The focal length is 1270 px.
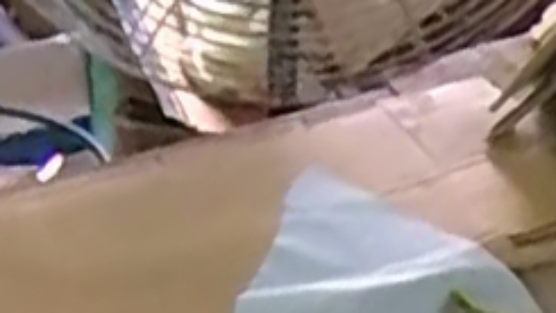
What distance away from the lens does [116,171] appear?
1195 millimetres

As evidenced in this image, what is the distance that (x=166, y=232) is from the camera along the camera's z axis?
1.08 meters

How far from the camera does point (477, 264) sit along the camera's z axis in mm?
1039

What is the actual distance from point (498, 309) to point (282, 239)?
18.5cm

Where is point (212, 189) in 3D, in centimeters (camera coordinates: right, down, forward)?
(-5.7, 2.9, 111.3)

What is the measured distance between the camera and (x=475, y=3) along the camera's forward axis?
1.44 metres

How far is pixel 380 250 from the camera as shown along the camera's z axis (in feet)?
3.42

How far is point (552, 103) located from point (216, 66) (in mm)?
764

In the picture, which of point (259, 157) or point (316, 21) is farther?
point (316, 21)

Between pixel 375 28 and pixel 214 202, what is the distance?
1.363ft

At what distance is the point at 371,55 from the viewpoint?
4.792 feet

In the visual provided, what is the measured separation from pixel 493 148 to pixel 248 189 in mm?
238

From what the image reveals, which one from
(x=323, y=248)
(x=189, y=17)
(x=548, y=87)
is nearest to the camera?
(x=323, y=248)

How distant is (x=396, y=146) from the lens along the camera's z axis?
1183 millimetres

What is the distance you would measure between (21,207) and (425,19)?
21.26 inches

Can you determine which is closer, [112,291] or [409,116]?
[112,291]

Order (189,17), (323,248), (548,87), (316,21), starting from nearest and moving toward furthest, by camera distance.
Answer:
1. (323,248)
2. (548,87)
3. (316,21)
4. (189,17)

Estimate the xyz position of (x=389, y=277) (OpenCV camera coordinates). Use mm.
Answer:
(90, 98, 1021)

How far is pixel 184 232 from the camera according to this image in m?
1.08

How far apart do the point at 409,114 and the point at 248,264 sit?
0.25m

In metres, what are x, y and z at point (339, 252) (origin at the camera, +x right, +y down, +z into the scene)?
(0.050, 0.079, 1.038)

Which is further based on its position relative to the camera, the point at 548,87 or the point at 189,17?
the point at 189,17

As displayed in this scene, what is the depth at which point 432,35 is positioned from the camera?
1455mm
